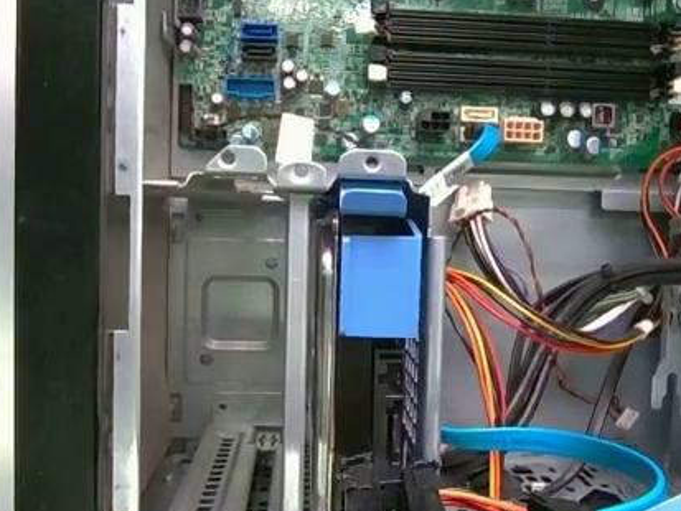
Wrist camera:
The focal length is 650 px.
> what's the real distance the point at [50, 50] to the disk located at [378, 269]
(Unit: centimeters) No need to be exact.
approx. 9 cm
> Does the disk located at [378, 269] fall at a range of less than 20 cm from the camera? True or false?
true
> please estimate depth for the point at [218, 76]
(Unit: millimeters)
approx. 304 mm
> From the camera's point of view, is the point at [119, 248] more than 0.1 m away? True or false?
true
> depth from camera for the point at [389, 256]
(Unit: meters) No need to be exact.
approx. 0.17 m
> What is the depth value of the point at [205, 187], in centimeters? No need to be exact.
approx. 20 cm
